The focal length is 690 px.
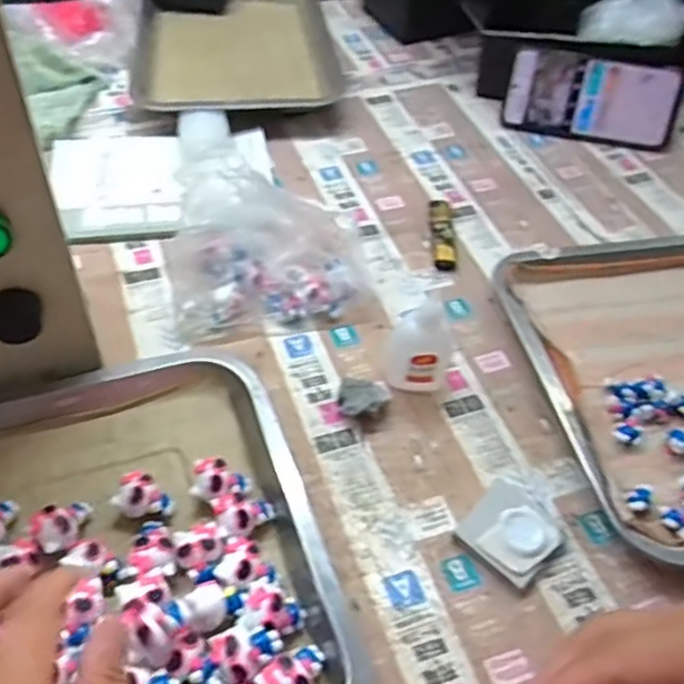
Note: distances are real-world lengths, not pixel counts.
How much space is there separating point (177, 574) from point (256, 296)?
0.222 meters

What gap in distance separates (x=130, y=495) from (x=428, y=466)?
7.43 inches

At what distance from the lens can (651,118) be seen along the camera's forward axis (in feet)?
2.101

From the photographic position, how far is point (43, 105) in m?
0.647

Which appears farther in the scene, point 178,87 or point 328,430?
point 178,87

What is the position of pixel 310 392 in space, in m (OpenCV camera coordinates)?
(-0.023, 0.035, 0.486)

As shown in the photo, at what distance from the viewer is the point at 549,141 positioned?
2.158 ft

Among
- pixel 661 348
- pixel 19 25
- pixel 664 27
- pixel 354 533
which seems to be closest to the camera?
pixel 354 533

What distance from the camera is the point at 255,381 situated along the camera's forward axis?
46.0 cm

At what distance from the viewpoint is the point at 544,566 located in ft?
1.373

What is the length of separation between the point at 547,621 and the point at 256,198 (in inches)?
13.16

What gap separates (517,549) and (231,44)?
60.9 centimetres

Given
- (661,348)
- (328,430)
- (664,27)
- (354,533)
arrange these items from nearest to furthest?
(354,533), (328,430), (661,348), (664,27)

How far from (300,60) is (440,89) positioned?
149 millimetres

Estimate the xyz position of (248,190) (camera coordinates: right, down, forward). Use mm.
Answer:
(-69, -112, 501)

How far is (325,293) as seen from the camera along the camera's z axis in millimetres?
520

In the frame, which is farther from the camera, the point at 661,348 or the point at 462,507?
the point at 661,348

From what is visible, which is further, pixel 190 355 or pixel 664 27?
pixel 664 27

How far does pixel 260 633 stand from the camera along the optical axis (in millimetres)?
357

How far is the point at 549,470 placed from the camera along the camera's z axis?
46.1cm

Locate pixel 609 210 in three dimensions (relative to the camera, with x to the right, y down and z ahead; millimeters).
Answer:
(231, -114, 611)

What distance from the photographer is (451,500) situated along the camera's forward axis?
44.2 centimetres
